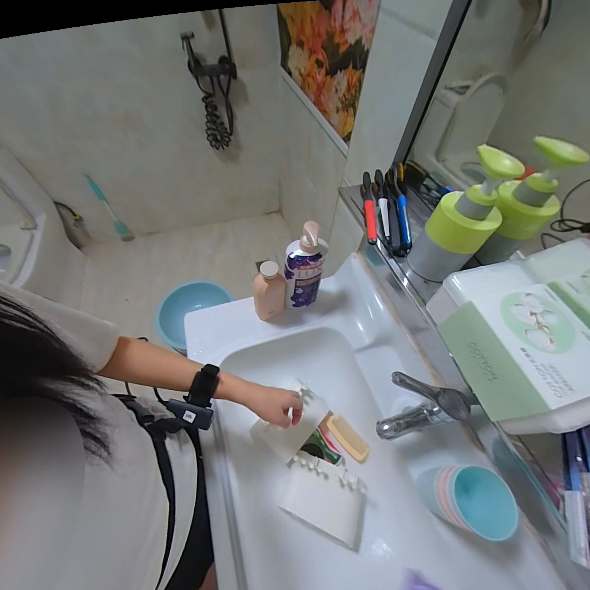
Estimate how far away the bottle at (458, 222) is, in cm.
33.3
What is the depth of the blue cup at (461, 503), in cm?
41.8
